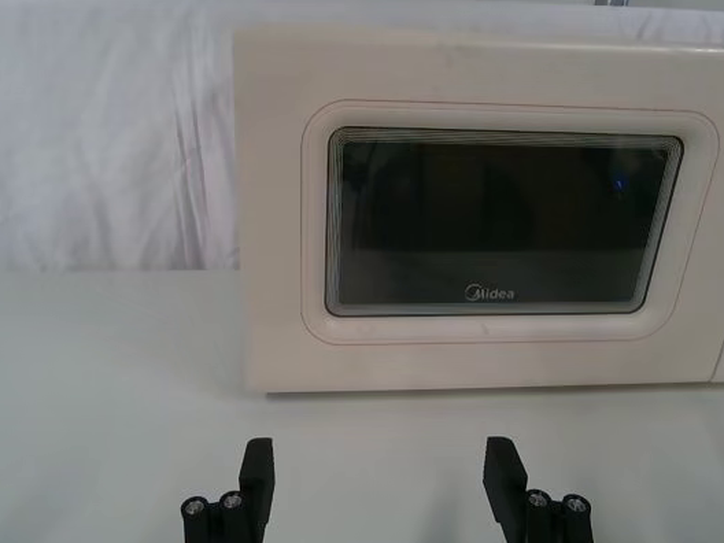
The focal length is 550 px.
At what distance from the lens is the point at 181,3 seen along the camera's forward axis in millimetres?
586

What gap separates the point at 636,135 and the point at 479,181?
0.10 m

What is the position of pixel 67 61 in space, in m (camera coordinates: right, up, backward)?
(-0.325, 0.233, -0.586)

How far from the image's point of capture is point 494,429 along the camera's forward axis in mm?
380

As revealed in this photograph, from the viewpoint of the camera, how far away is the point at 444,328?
38.1 cm

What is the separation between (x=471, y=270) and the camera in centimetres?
37.0

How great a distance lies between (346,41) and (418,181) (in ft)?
0.31

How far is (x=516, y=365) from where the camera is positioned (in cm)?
39.9

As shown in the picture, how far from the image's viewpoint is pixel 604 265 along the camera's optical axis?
0.38 metres

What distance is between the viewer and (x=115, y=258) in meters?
0.67

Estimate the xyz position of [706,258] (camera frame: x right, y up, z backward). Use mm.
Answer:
(237, 9, -377)

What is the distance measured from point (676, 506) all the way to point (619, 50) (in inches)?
10.64

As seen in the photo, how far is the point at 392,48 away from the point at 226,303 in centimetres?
33.0

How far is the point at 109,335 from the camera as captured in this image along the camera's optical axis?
0.48m

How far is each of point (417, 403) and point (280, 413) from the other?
10.1 cm

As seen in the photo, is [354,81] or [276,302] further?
[276,302]

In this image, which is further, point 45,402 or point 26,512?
point 45,402

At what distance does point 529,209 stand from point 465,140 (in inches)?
2.60

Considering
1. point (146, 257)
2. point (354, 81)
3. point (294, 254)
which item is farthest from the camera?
point (146, 257)

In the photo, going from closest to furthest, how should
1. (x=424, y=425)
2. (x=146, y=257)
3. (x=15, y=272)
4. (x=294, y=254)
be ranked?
(x=294, y=254) < (x=424, y=425) < (x=15, y=272) < (x=146, y=257)

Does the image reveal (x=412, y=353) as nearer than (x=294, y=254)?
No

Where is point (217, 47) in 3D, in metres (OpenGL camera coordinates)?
(-0.162, 0.251, -0.601)

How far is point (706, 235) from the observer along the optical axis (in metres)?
0.37
